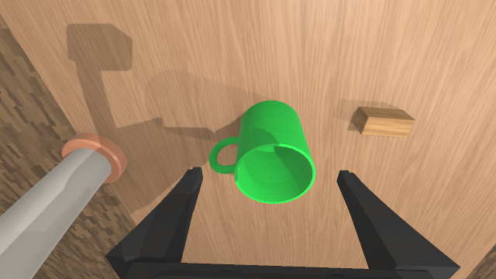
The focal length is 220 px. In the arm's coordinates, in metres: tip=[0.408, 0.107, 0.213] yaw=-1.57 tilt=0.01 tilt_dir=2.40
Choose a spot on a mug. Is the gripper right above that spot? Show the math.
Mug: pixel (270, 163)
Going straight down, the gripper lands at: (263, 74)
Gap right in the picture ≈ 0.014 m
Gap up in the picture ≈ -0.119 m
Picture right, in the arm's axes = (cos(yaw), sin(yaw)) = (cos(-1.57), sin(-1.57)) = (0.001, -1.000)
Picture up, in the arm's axes = (-sin(yaw), cos(yaw)) = (1.000, 0.001)
Move = gap right · picture right + gap up · picture up = 0.014 · (0.001, -1.000) + (-0.119) · (1.000, 0.001) = (-0.119, -0.014) m
New position = tip + move = (0.408, 0.107) + (-0.119, -0.014) = (0.289, 0.093) m
Length of the move = √((-0.119)² + (-0.014)²) = 0.120 m
Lined up (within 0.02 m)? 0.120 ≥ 0.02, so no
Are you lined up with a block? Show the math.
Block: pixel (383, 122)
Going straight down, the gripper lands at: (263, 74)
Gap right in the picture ≈ 0.151 m
Gap up in the picture ≈ -0.049 m
Picture right, in the arm's axes = (cos(yaw), sin(yaw)) = (cos(-1.57), sin(-1.57)) = (0.001, -1.000)
Picture up, in the arm's axes = (-sin(yaw), cos(yaw)) = (1.000, 0.001)
Move = gap right · picture right + gap up · picture up = 0.151 · (0.001, -1.000) + (-0.049) · (1.000, 0.001) = (-0.049, -0.151) m
New position = tip + move = (0.408, 0.107) + (-0.049, -0.151) = (0.359, -0.044) m
Length of the move = √((-0.049)² + (-0.151)²) = 0.159 m
Lined up (within 0.02 m)? 0.159 ≥ 0.02, so no
